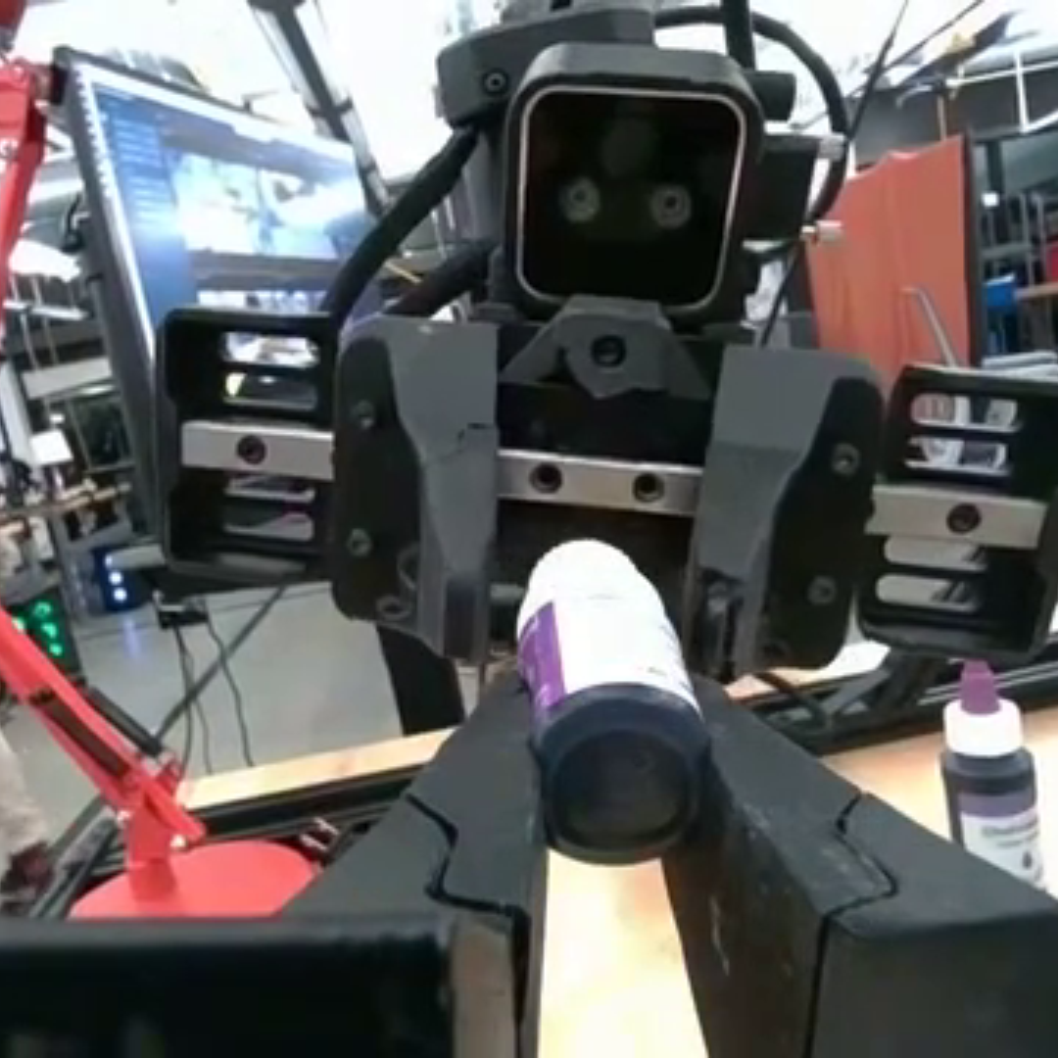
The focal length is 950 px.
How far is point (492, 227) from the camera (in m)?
0.27
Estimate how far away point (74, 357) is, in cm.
505.5
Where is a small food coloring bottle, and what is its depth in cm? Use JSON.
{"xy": [603, 683], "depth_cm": 8.8}
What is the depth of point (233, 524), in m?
0.22
